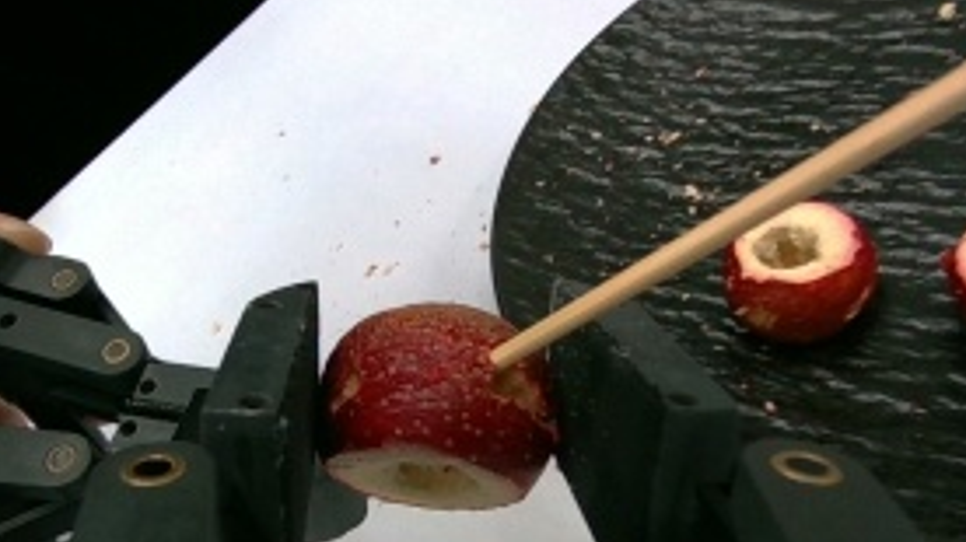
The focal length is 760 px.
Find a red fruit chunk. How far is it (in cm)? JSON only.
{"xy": [442, 442], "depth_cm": 9.5}
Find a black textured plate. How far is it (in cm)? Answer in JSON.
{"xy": [792, 33], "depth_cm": 22.2}
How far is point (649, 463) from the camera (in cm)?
7.3
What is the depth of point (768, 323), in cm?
16.5
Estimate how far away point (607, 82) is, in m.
0.243
